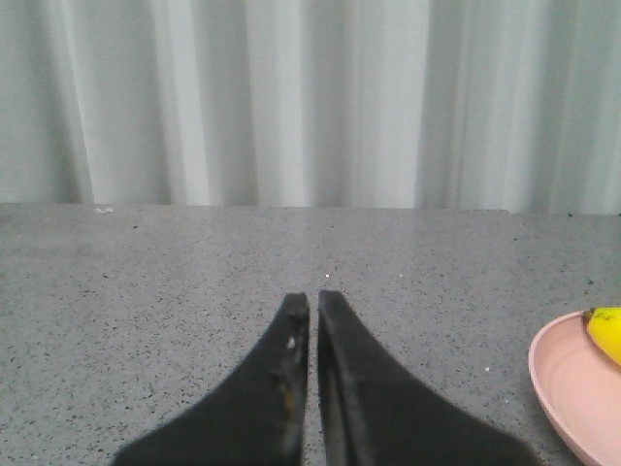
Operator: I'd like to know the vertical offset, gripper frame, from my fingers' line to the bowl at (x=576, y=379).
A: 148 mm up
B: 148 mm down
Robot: B: 148 mm down
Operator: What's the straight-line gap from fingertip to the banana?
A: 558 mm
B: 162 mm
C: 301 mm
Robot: C: 301 mm
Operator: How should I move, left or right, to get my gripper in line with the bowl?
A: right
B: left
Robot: A: right
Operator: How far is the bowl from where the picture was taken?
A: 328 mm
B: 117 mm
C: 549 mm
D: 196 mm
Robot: A: 328 mm
